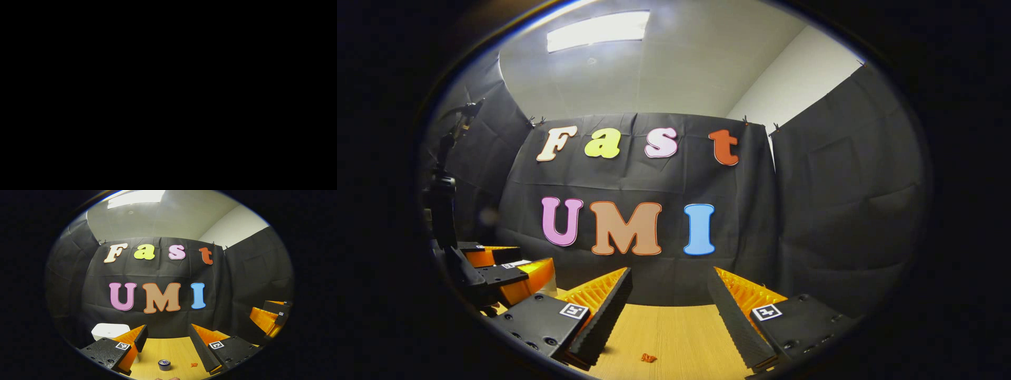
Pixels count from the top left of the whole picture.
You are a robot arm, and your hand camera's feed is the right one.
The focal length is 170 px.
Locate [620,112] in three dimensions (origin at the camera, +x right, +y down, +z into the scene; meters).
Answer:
(-0.354, -0.765, 1.058)

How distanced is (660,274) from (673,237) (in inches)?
8.72

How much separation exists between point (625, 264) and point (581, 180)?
0.55 m

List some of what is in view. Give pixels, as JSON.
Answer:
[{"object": "dark stand", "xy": [442, 205]}]

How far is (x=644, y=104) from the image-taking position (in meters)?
2.25

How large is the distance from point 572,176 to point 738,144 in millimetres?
1033

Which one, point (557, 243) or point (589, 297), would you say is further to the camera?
point (557, 243)

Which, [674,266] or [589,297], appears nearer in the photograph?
[589,297]

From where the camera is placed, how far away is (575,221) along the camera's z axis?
787 mm

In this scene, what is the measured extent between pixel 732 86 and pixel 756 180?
1.99 m

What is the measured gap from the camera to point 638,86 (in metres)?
1.83

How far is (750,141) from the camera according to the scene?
98.8 centimetres

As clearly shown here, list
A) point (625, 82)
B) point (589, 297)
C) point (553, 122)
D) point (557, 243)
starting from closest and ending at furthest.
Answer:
point (589, 297) < point (557, 243) < point (553, 122) < point (625, 82)

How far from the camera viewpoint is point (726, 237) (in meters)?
0.82

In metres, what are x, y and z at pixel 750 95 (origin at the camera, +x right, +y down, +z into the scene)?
(1.096, -1.700, 1.718)

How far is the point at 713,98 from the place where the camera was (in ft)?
6.86

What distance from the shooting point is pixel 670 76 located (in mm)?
1701

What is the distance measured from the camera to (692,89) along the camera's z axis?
1958mm
